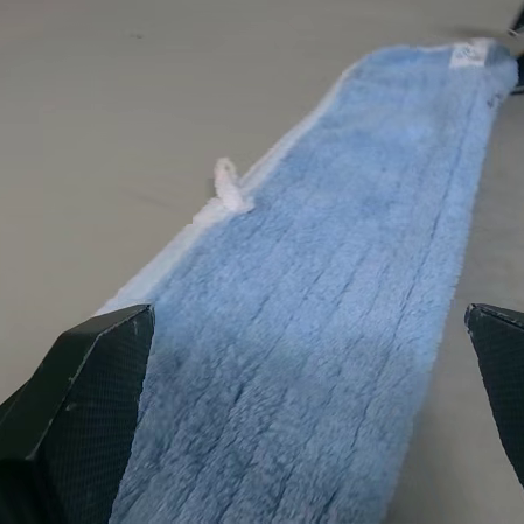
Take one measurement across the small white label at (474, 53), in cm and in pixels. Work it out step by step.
Real span ≈ 2.1 cm
Edges: (453, 53), (487, 53)
Apparent span = 487 - 453 = 34 px
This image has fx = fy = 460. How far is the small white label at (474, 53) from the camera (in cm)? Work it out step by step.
Depth = focal length · real span / apparent span = 460 · 2.1 / 34 = 28.4 cm
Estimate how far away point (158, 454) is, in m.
0.109
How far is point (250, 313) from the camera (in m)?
0.147
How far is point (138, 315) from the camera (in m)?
0.095
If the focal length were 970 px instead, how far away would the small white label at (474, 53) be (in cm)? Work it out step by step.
Depth = focal length · real span / apparent span = 970 · 2.1 / 34 = 59.9 cm
